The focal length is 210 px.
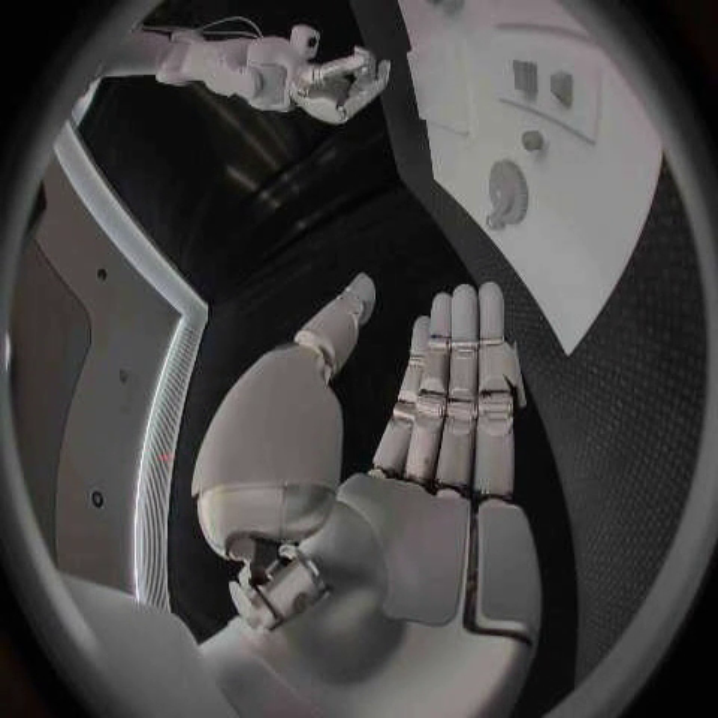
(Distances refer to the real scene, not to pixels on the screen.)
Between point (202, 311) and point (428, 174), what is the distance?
72.50 inches

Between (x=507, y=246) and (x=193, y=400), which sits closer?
(x=507, y=246)

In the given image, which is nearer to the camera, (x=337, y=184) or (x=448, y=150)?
(x=448, y=150)

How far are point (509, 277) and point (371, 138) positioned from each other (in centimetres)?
109.0

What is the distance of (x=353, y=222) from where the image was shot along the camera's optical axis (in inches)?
45.64

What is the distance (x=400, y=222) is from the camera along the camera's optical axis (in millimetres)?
996

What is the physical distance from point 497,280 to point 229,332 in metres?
1.470

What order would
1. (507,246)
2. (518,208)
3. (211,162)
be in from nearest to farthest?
(518,208) → (507,246) → (211,162)

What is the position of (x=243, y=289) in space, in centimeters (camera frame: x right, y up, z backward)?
(-90.3, 42.9, -137.4)

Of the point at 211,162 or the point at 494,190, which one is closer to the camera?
the point at 494,190

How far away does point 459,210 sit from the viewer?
1.045 feet

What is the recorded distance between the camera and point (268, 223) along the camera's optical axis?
1.163 metres

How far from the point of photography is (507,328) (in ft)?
0.947

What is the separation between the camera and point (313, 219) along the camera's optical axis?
1212 millimetres

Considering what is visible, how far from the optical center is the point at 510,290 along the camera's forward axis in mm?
244

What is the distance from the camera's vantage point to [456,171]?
0.862ft

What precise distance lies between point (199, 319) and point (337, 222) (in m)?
1.305

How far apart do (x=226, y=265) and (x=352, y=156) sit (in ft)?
3.635

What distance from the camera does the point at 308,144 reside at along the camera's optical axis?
85.6cm

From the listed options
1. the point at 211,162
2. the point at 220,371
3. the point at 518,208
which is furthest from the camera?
the point at 220,371

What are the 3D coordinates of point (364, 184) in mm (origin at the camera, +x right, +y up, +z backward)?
(22, 867, -1085)

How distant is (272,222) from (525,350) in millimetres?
1434

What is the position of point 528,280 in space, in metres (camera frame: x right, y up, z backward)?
(0.209, 0.078, -0.193)
